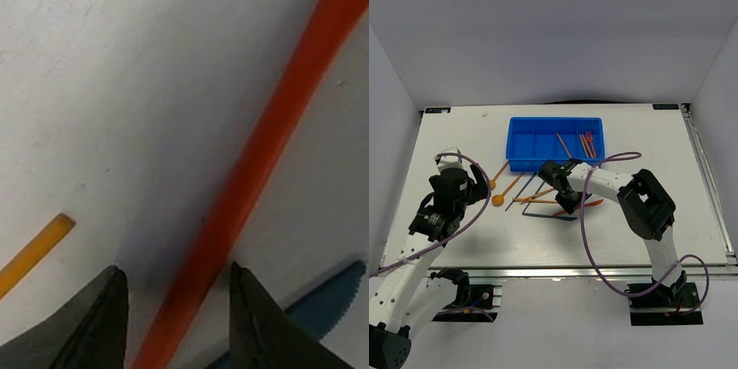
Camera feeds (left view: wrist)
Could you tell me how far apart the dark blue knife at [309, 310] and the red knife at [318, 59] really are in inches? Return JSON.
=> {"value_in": 2.4}
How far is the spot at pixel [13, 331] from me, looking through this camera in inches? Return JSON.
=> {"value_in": 6.3}
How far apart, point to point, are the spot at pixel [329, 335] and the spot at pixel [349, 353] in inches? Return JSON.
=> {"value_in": 0.3}
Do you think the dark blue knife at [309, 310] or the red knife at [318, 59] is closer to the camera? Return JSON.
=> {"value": "red knife"}
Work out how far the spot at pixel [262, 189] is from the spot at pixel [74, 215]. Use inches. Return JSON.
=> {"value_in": 1.7}
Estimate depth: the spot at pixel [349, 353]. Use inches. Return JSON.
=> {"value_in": 6.1}
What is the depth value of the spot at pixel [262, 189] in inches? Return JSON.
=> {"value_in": 5.3}
